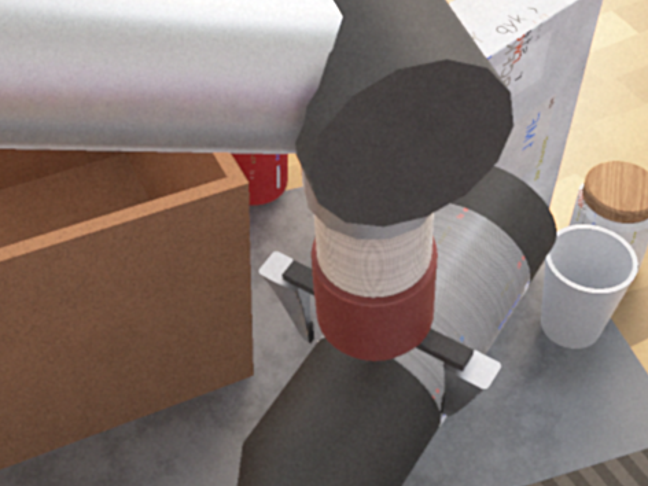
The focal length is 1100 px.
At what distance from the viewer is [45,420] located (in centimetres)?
81.5

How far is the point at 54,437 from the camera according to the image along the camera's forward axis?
0.833m

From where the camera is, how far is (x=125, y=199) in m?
1.020

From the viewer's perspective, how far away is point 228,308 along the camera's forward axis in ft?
2.687

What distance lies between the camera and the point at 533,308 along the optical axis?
953mm

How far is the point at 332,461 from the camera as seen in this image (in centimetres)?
59.3

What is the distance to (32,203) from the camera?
1013 mm

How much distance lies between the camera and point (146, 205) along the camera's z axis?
0.717m

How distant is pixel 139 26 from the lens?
0.385 m
